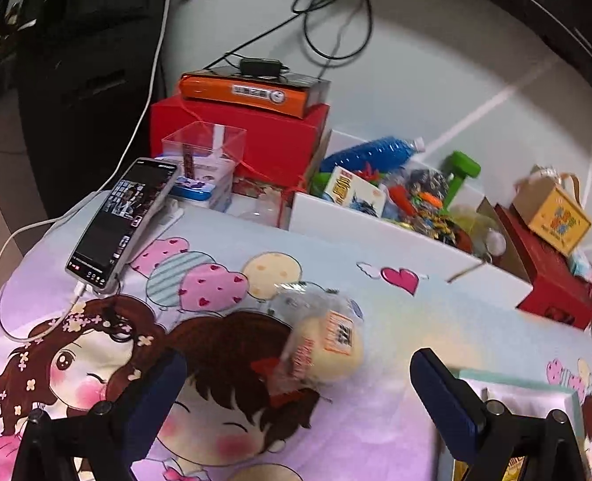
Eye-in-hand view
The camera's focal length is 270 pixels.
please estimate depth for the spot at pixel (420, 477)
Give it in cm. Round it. 14 cm
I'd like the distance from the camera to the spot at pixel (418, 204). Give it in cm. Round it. 50 cm
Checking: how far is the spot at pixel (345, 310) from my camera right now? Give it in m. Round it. 0.20 m
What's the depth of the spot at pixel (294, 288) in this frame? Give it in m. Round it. 0.27 m
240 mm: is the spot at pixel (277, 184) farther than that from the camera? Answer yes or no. yes
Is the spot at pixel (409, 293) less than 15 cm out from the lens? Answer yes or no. no
